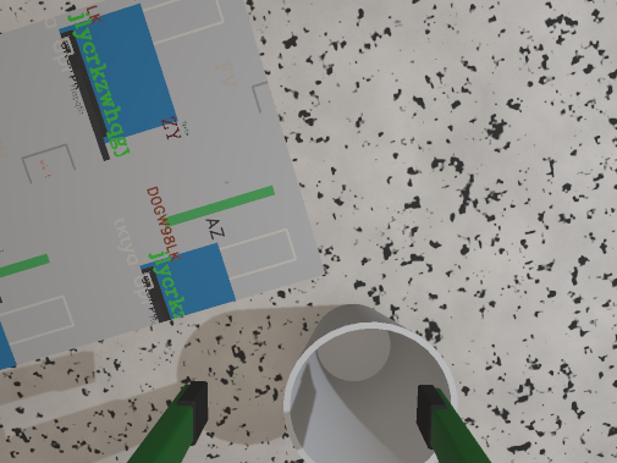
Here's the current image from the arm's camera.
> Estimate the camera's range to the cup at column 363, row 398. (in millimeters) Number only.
241
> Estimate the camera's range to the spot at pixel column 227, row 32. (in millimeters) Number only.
260
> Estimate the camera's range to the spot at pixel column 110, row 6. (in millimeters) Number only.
261
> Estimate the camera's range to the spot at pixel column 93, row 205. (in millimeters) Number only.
266
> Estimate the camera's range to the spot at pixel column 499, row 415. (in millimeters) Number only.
264
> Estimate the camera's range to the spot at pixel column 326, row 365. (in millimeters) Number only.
262
